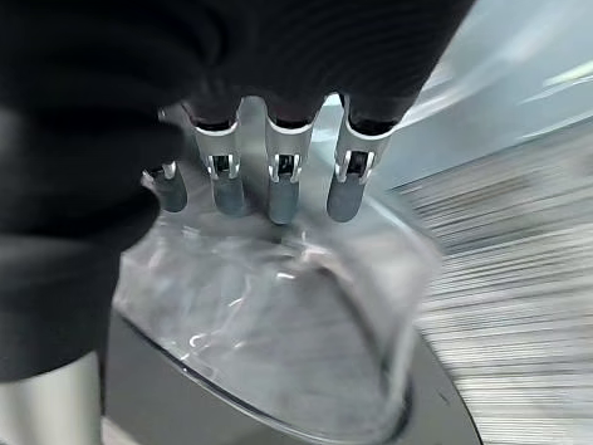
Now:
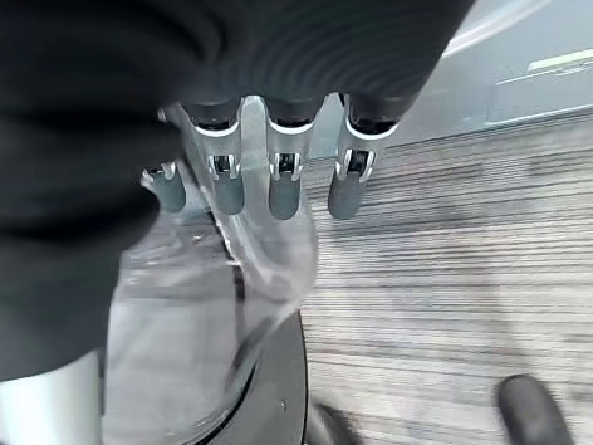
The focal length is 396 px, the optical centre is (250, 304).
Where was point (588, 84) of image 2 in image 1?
out of view
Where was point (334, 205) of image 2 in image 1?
on the gripper
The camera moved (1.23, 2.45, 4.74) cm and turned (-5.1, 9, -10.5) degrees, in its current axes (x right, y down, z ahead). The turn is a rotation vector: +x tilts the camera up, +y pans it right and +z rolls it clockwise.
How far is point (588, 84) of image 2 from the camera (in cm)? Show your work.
Same point in image 1: out of view, so can't triangulate
Depth by eye ~ 43.5 cm
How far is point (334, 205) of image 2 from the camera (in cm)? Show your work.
Same point in image 1: it moves with the camera, so can't triangulate
Depth by eye ~ 20.4 cm
